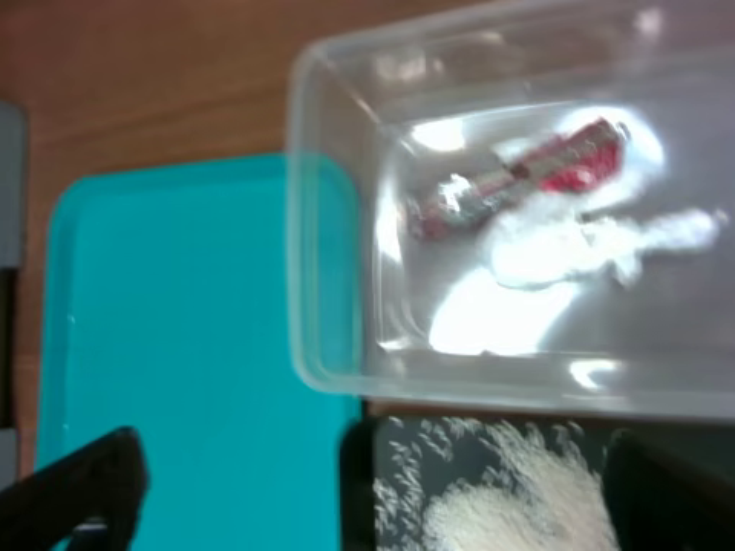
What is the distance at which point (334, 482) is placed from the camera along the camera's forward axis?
1.153 ft

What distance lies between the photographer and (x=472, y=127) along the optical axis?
1.097 feet

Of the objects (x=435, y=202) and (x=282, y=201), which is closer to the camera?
(x=435, y=202)

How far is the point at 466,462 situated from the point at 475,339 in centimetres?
8.0

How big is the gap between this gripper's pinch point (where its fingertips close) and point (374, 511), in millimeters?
275

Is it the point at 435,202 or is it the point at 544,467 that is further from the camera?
the point at 544,467

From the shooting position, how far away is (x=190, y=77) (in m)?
0.431

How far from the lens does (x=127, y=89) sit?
1.497 feet

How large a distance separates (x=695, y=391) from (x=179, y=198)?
15.57 inches

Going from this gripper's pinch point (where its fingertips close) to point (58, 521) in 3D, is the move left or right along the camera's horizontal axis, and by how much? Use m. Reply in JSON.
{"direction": "left", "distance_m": 0.045}

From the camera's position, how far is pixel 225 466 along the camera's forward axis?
1.260 ft

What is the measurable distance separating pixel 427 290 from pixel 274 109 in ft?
0.634

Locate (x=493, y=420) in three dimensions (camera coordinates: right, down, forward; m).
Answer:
(0.081, 0.092, 0.316)

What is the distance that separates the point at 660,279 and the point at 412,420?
17.7cm

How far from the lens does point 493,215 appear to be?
0.986 feet

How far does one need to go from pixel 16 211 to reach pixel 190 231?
0.214 metres

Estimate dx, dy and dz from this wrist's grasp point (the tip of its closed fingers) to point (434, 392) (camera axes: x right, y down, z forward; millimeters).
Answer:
(32, 23, 148)

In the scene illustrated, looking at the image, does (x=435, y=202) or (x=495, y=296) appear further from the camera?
(x=495, y=296)

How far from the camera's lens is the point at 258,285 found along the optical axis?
38.7cm

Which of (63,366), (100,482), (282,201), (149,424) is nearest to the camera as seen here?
(100,482)

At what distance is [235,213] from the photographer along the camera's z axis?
39.9 cm

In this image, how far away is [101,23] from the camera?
47.5 cm

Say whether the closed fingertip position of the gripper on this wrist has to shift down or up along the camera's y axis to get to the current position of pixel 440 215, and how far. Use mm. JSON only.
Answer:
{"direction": "up", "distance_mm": 69}

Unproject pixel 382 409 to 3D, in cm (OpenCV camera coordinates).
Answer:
(1.0, 9.2, 34.2)

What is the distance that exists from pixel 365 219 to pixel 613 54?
0.184 m

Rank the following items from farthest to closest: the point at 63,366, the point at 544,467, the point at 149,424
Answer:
the point at 63,366 → the point at 149,424 → the point at 544,467

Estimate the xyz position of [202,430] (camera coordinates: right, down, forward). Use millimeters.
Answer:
(-130, 123, 394)
